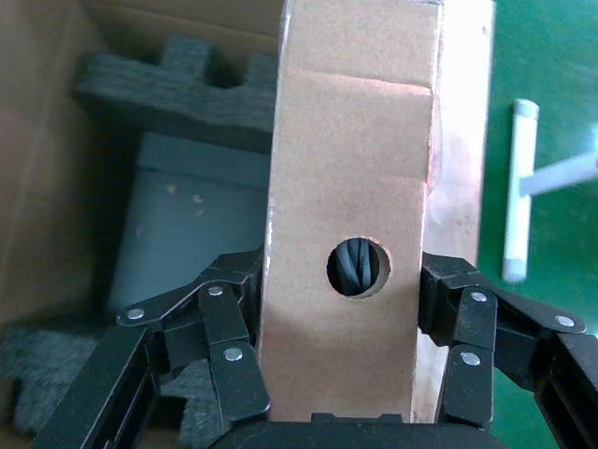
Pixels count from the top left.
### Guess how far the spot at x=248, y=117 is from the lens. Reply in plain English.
The spot at x=248, y=117 lies at roughly 415 millimeters from the camera.

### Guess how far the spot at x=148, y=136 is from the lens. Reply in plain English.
The spot at x=148, y=136 lies at roughly 487 millimeters from the camera.

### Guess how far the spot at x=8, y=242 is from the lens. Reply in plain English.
The spot at x=8, y=242 lies at roughly 360 millimeters from the camera.

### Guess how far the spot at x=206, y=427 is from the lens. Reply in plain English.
The spot at x=206, y=427 lies at roughly 370 millimeters from the camera.

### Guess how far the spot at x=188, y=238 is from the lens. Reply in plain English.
The spot at x=188, y=238 lies at roughly 504 millimeters from the camera.

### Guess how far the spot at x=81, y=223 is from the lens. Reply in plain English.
The spot at x=81, y=223 lies at roughly 464 millimeters from the camera.

